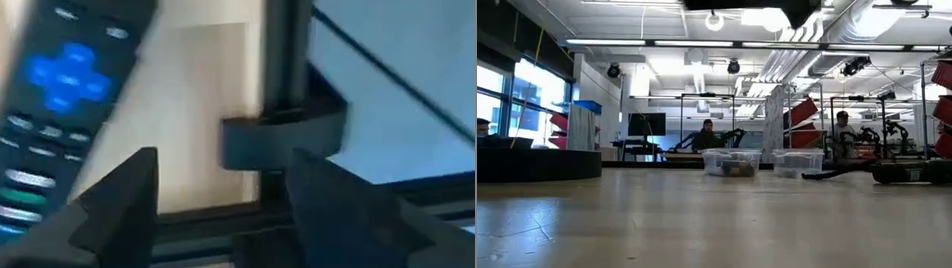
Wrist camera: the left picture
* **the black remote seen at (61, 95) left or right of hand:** left
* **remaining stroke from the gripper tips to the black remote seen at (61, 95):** 3.1 centimeters
